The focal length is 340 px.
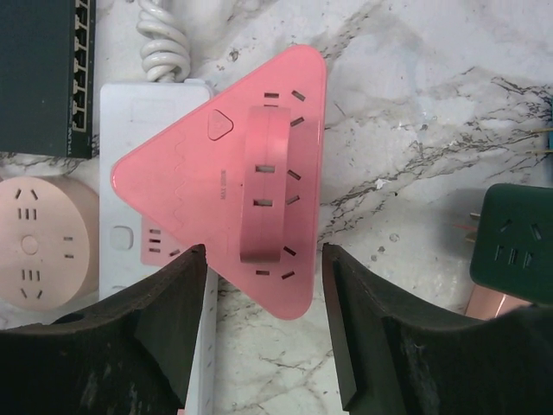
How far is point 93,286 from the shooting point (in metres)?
0.251

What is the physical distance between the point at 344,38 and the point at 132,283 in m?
0.216

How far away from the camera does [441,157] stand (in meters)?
0.218

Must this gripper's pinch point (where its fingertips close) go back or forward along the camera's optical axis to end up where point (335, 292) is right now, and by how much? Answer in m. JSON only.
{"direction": "back", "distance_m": 0.031}

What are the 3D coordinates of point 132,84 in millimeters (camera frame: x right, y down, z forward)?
(-94, -80, 215)

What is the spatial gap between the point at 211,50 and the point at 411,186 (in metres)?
0.167

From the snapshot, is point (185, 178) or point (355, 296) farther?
point (185, 178)

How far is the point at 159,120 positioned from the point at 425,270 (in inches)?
7.92

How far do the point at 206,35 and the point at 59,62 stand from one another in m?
0.103

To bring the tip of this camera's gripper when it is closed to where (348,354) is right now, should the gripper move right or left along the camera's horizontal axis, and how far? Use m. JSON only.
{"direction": "right", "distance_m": 0.026}

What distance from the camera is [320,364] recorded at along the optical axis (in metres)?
0.245

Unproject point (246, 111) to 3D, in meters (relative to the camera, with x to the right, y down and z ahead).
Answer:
(-0.017, -0.052, 0.181)

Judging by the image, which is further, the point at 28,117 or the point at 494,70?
the point at 28,117

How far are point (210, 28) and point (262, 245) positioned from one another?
0.168 m

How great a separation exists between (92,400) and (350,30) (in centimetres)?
23.5

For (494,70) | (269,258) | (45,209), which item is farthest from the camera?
(45,209)

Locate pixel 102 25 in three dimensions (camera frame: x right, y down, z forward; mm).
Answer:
(-132, -137, 249)

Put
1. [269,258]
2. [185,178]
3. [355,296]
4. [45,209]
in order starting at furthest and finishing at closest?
[45,209], [185,178], [269,258], [355,296]

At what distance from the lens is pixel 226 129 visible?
7.14 inches

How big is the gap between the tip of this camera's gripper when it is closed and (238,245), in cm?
4.0

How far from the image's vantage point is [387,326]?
0.210 ft

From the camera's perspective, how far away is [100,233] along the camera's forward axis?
8.95 inches

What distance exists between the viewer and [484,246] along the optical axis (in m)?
0.178

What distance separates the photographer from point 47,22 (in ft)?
0.752

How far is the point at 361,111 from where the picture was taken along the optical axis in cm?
22.4

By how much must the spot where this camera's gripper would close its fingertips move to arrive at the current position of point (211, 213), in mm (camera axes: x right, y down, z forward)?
(-31, -18, 35)
